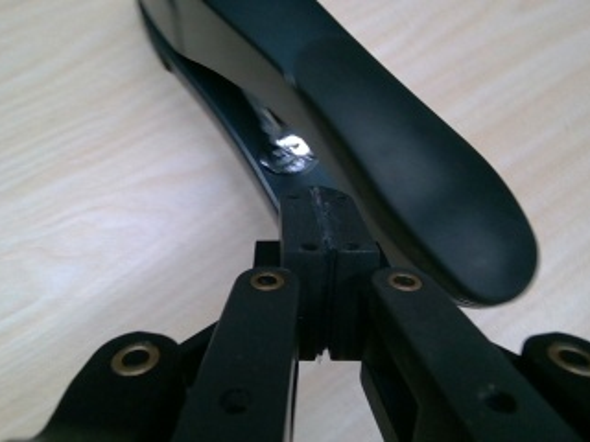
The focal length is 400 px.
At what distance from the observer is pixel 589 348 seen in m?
0.06

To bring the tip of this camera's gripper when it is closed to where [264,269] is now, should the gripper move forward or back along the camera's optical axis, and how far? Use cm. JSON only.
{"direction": "back", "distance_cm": 3.1}

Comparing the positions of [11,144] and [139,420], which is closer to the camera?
[139,420]

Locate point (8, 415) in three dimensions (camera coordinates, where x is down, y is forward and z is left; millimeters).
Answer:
(82, 165, 121)

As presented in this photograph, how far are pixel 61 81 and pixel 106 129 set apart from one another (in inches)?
1.64

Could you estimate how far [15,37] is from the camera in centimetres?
22.7

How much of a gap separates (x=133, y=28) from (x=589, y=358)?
26.2 centimetres

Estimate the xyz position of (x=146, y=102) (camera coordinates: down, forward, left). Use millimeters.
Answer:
(-66, 220, 82)

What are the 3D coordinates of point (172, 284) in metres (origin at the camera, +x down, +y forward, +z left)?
(0.030, 0.189, 0.058)

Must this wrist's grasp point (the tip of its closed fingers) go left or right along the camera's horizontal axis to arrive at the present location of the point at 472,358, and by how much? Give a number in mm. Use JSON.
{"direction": "right", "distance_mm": 19}

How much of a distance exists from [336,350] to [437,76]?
0.684ft

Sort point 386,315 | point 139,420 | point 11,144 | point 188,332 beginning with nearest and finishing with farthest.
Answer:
1. point 139,420
2. point 386,315
3. point 188,332
4. point 11,144

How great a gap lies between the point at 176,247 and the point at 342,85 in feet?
0.39

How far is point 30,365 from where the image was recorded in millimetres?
172

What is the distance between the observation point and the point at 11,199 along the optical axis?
0.641 feet

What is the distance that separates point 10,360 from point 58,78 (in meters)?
0.15

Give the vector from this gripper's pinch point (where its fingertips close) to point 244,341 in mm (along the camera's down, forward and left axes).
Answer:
(11, -52, 15)

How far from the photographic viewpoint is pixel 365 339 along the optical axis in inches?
3.29

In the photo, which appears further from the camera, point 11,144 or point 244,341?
point 11,144

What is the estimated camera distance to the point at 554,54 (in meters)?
0.26

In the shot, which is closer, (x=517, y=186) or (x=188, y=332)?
(x=188, y=332)

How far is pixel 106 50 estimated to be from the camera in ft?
0.75

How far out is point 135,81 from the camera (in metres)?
0.22

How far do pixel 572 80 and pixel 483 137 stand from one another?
0.253ft

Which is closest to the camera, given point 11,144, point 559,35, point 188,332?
point 188,332

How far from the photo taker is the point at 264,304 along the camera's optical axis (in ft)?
0.23

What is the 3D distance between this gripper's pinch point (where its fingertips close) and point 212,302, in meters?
0.09
